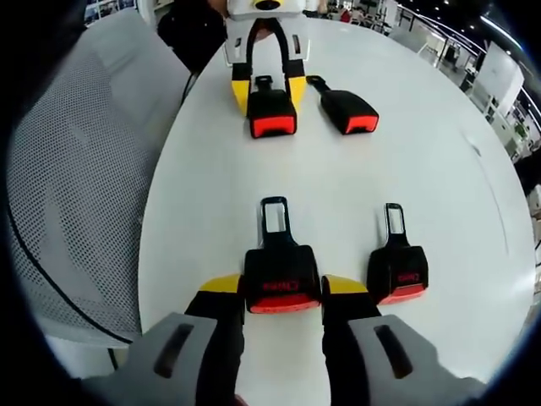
Q: The spot at pixel (423, 140) and the spot at pixel (253, 209): which of them is farther from the lens?
A: The spot at pixel (423, 140), by depth.
Q: Looking at this photo, what's the depth of the spot at pixel (354, 189)? Measure in mm. No need to be exact.
A: 169 millimetres or so.
Q: What's the camera depth reading for the spot at pixel (153, 244)? Measure in mm. No need to be exact.
A: The depth is 143 millimetres.
Q: For the spot at pixel (157, 223) and the spot at pixel (250, 257), which is farther from the camera?
A: Looks like the spot at pixel (157, 223).
Q: Estimate depth: the spot at pixel (148, 255). Measure in mm. No need to be exact.
A: Somewhere near 137 millimetres.
